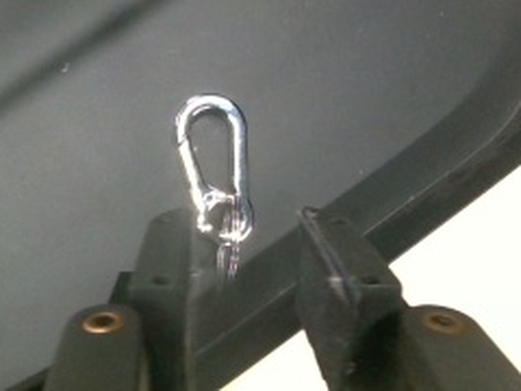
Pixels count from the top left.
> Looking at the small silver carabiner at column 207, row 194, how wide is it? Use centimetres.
2.0 cm
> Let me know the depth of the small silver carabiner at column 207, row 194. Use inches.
6.1 in
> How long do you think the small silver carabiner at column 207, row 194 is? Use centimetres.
4.7 cm
